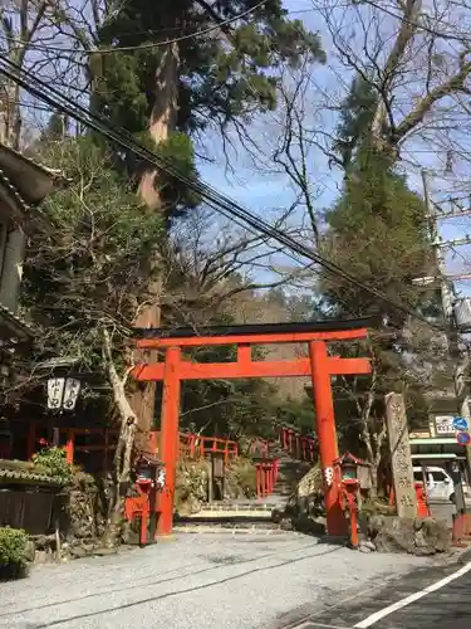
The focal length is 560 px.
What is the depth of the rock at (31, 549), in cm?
961.3
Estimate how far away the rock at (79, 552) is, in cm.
1128.9
